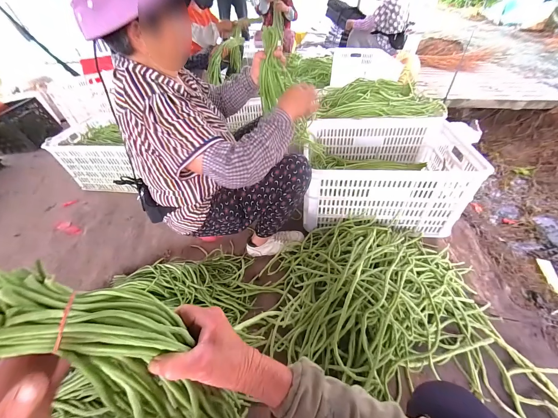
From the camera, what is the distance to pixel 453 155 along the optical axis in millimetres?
1010

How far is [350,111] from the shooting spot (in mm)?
1234

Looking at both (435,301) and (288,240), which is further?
(288,240)

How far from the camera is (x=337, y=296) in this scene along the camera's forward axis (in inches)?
28.57

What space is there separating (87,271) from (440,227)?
150.7cm

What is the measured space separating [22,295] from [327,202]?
33.52 inches

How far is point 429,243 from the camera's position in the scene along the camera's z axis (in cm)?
105.7

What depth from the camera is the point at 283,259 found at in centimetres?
96.6

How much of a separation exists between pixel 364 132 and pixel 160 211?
975 millimetres

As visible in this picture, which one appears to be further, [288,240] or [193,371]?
[288,240]

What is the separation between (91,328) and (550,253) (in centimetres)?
280.9

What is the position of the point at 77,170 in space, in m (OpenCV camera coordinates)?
(-1.133, -0.215, 1.351)

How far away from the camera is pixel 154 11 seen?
495 mm

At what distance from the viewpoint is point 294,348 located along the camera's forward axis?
0.71m

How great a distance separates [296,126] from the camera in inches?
37.50

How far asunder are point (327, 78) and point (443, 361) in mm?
2485

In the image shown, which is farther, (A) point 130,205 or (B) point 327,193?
(A) point 130,205

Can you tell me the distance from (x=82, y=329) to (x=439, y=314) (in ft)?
3.03

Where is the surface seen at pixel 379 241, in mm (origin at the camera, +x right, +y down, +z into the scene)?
(365, 119, 870)

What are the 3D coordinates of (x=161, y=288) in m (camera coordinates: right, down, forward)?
(-0.409, 0.277, 0.840)

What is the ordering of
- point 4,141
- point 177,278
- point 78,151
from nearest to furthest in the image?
point 177,278 < point 78,151 < point 4,141

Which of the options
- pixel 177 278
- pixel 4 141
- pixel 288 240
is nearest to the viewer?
pixel 177 278

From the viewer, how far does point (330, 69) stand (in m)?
2.44
